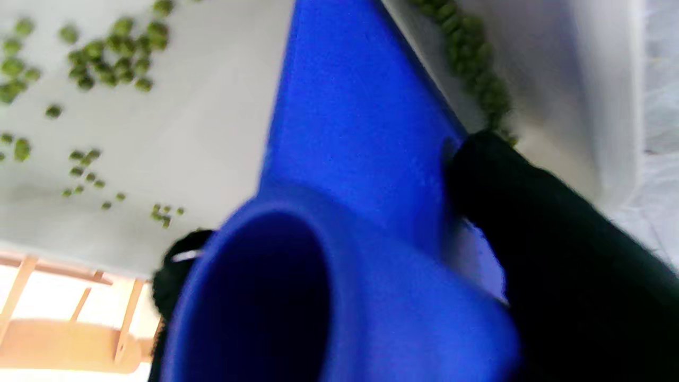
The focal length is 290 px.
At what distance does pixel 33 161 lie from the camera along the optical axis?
0.170 meters

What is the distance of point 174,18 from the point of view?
0.310ft

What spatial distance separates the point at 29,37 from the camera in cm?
10.2

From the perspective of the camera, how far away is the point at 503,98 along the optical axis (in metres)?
0.123

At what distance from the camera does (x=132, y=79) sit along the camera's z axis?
117 mm

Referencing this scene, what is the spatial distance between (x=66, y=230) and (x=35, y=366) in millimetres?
222

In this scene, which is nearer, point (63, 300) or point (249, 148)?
point (249, 148)

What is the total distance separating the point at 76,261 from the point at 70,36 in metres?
0.180

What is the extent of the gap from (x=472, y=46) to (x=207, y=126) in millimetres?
118

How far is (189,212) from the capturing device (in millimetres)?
220

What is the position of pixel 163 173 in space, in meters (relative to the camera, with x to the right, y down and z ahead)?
(-0.103, -0.012, 0.176)

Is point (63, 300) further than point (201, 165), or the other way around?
point (63, 300)

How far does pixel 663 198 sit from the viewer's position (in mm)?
179

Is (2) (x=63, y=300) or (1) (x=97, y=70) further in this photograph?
(2) (x=63, y=300)

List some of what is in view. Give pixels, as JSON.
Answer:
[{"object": "scraper blade", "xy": [355, 106]}]

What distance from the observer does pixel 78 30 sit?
9.9 cm

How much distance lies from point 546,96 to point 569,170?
6.4 centimetres

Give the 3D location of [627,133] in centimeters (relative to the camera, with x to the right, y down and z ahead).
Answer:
(13.3, -2.7, 12.8)
